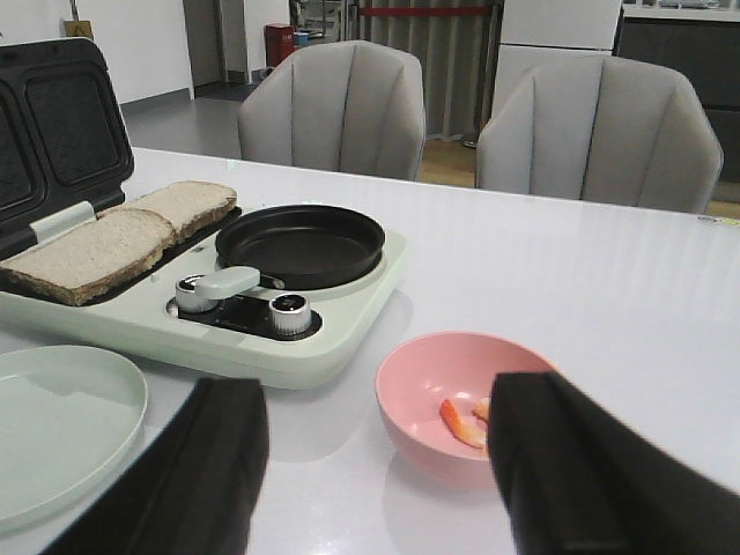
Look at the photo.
- Do you think point x=214, y=256 or point x=572, y=79 is closer to the camera? Tell me briefly.
- Going with point x=214, y=256.
- Do you think point x=653, y=434 or point x=121, y=139 is closer to the camera? Tell me briefly.
- Going with point x=653, y=434.
- Tell me the distance from the camera to point x=93, y=213. Measure in m. Tell me briefly.
- 0.629 m from the camera.
- Point x=524, y=298 — depth? Measure in m. Answer in a sentence.
- Its depth is about 0.605 m.
- Can you tell how far point x=65, y=201 is from the camera? Measure in m. Tell me briefly.
- 0.607 m or so.
- Please compute the straight-line distance between point x=65, y=201 and point x=524, y=298. Measure in m. Answer in a sentence.
- It's about 0.497 m.
- Roughly how far is point x=653, y=434 from point x=572, y=79 in the actual scene? Measure in m. Tell me briefly.
- Roughly 0.984 m.
- Report the point-to-point distance between point x=121, y=139 and point x=93, y=213. Measure in m. Answer in a sentence.
- It comes to 0.106 m.
